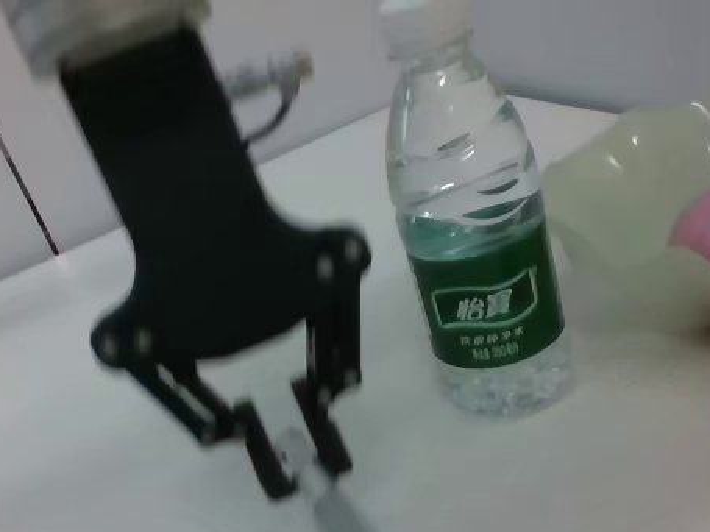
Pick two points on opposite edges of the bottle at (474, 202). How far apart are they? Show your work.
Physical span ≈ 5.7 cm
Endpoints: (396, 216), (541, 191)
Apparent span = √((541 - 396)² + (216 - 191)²) = 147 px
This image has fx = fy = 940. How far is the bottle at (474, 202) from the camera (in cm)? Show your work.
Distance from the camera = focal length × physical span / apparent span = 940 × 5.7 / 147 = 36.4 cm
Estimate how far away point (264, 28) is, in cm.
81.6
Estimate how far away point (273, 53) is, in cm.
82.8
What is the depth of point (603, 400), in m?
0.407
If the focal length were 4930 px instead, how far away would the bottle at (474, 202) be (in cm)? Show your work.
Distance from the camera = focal length × physical span / apparent span = 4930 × 5.7 / 147 = 191.2 cm
